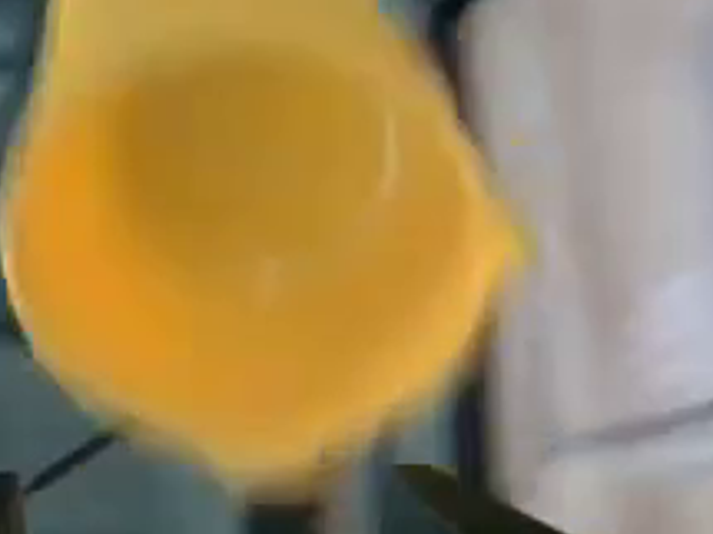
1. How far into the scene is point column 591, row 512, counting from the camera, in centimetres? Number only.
53.6
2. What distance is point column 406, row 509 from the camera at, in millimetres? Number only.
100
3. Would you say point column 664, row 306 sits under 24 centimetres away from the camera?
no
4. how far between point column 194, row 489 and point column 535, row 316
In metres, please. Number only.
2.580
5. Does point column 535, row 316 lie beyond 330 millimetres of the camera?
yes
